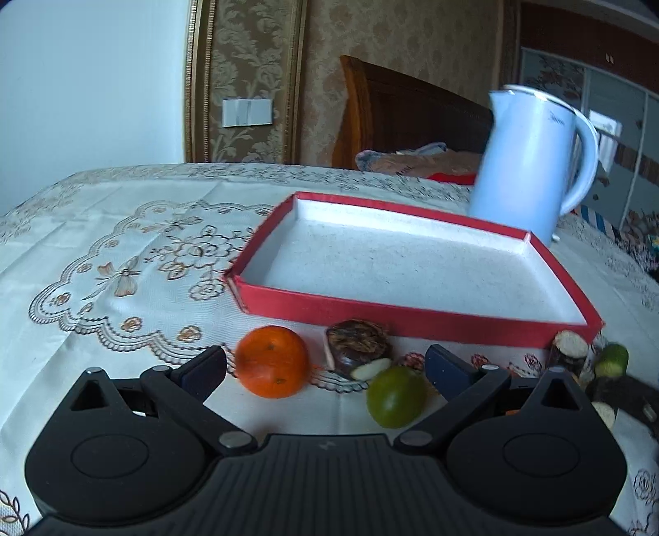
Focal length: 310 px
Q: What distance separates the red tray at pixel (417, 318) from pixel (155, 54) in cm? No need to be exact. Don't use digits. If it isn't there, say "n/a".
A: ninety-seven centimetres
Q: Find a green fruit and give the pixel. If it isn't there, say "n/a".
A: (395, 395)
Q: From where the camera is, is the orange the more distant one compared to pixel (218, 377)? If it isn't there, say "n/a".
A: yes
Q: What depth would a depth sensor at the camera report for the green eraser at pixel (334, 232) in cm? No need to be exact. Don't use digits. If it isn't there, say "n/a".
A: n/a
